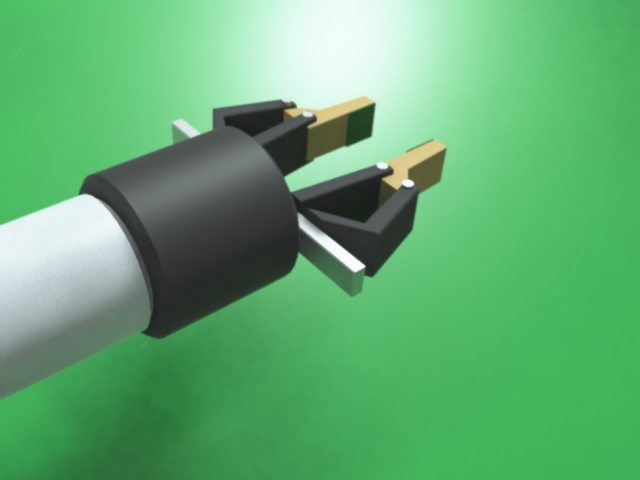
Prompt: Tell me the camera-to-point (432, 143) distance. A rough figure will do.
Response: Around 0.36 m.

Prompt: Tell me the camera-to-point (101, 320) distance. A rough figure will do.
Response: Around 0.28 m.

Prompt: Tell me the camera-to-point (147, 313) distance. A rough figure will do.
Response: Around 0.29 m.

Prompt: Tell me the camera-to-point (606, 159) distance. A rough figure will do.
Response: Around 0.51 m.

